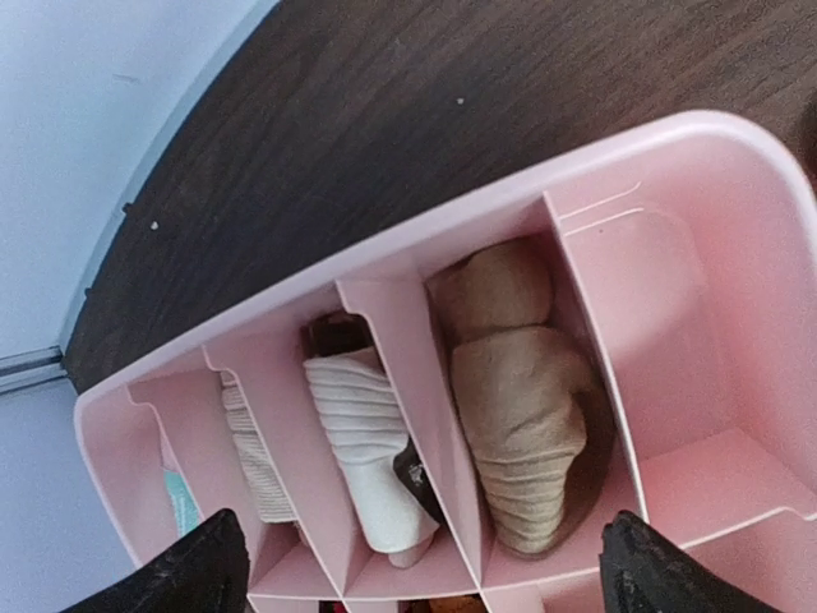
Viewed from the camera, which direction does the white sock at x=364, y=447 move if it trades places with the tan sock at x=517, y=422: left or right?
right
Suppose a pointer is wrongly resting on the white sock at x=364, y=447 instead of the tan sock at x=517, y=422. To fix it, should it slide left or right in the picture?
right
